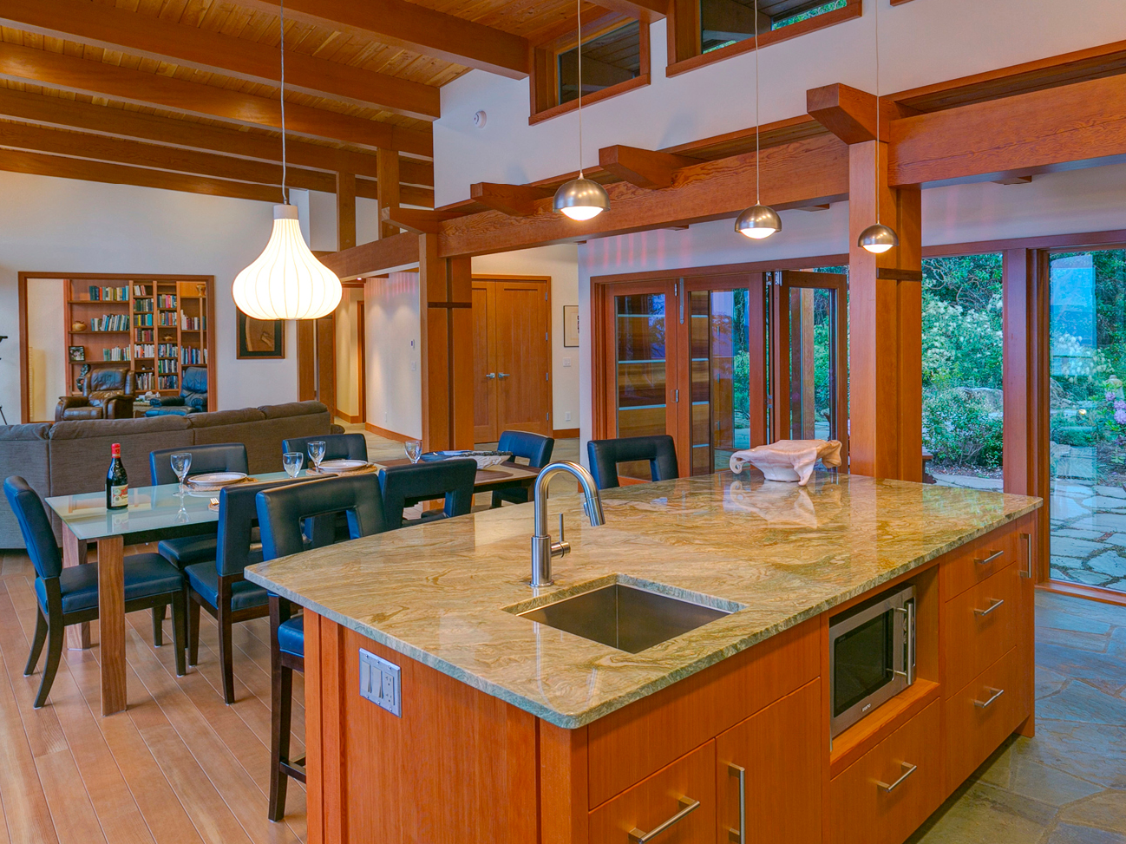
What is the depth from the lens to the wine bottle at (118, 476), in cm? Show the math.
Opposite edges: (117, 443), (117, 509)
Physical span across the line of sight ≈ 27.9 cm
Span in pixels = 509 - 443 = 66 px
Focal length ≈ 870 px
Depth = focal length · physical span / span in pixels = 870 · 27.9 / 66 = 367.8 cm
